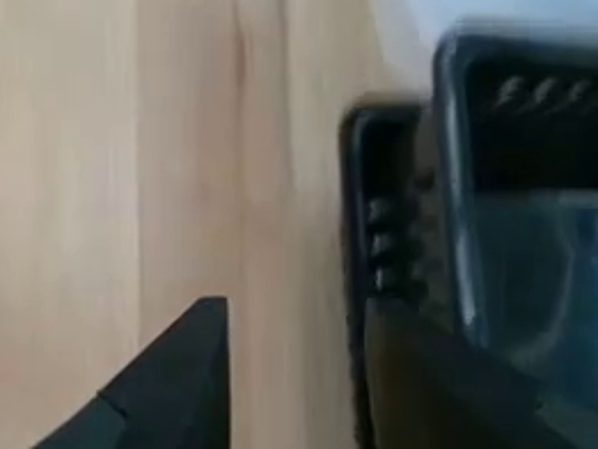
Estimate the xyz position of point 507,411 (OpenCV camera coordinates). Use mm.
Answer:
(20, 18, 73)

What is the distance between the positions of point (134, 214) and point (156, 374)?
0.878ft

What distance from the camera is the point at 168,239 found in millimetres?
339

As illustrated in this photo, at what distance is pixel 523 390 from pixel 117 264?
0.274 metres

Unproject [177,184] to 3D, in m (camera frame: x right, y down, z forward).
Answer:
(-0.057, -0.019, 0.345)

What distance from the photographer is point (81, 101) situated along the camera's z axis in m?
0.341

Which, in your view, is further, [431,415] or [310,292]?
[310,292]

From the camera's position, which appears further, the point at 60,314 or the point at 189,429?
the point at 60,314

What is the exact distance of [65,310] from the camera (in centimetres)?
32.3

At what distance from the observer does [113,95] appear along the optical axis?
345 mm

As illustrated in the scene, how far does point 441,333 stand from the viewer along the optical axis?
0.308 feet

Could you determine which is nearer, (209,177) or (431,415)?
(431,415)

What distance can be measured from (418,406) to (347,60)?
305mm

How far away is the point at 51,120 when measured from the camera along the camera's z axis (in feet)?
1.102

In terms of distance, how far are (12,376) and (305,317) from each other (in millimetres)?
133

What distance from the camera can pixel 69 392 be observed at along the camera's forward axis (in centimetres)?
31.8

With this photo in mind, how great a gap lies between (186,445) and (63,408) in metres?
0.275

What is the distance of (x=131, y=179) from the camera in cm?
34.0

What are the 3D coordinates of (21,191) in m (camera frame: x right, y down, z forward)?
(-0.126, -0.015, 0.328)

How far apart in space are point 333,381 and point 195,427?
11.12 inches

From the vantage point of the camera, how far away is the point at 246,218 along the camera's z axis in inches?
13.74
